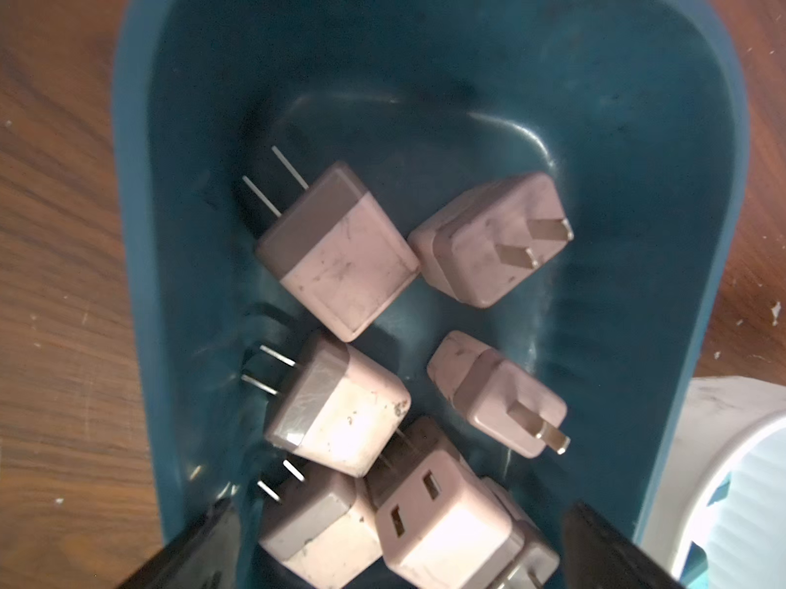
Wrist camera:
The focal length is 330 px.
Q1. how much the gripper must go left-right, up-down and front-back for touching the dark blue tub at (138,255), in mm? Answer in JSON. Use signs: + is right and up and forward.
A1. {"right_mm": -48, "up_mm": 68, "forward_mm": -3}

